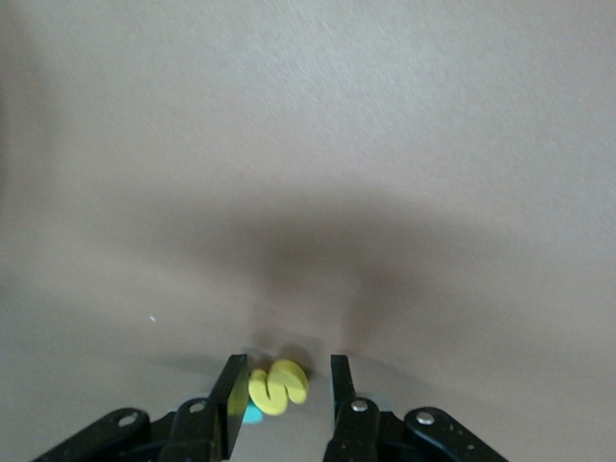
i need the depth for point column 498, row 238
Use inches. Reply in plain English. About 5.9 inches from the camera.
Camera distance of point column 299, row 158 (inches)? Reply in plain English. The camera is 5.8 inches from point column 299, row 158.
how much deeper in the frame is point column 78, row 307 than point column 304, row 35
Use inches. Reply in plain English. 1.2 inches.
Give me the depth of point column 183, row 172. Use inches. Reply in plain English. Roughly 6.0 inches from the viewpoint.
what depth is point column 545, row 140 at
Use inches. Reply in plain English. Close to 5.5 inches.
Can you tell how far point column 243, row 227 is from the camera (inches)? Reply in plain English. Roughly 6.1 inches from the viewpoint.
